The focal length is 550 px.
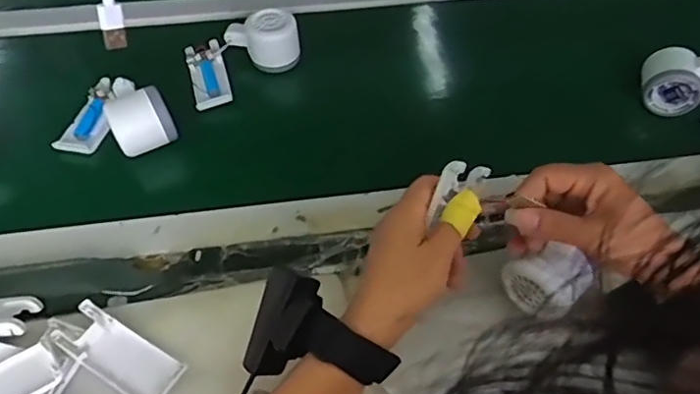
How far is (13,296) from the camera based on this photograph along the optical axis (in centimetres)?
47.5

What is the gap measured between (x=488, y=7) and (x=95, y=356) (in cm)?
58.5

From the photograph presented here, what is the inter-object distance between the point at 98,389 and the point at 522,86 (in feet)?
1.943

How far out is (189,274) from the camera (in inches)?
19.43

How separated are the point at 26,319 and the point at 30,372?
60mm

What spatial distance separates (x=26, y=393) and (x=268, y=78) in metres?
0.396

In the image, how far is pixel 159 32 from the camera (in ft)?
2.255

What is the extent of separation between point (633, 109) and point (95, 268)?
577mm

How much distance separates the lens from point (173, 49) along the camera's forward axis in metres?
0.666

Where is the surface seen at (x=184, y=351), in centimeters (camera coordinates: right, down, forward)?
(-12.6, 11.8, 43.4)

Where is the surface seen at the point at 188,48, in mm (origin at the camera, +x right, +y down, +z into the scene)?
(-188, -175, 662)

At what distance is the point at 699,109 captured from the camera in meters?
0.591

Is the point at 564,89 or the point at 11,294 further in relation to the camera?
the point at 564,89

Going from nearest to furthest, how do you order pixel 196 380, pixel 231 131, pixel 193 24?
pixel 196 380 → pixel 231 131 → pixel 193 24

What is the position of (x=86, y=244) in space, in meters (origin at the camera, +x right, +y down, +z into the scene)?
(-0.235, 0.042, 0.513)

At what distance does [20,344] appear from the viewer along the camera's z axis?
0.447 metres

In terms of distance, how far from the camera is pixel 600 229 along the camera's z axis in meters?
0.375

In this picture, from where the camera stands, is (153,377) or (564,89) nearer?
(153,377)

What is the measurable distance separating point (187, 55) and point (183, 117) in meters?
0.093

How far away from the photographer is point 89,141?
0.581m

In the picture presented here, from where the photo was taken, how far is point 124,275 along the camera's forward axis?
1.610 ft

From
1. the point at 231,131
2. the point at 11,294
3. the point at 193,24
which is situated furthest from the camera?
the point at 193,24

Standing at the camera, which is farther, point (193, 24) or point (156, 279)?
point (193, 24)
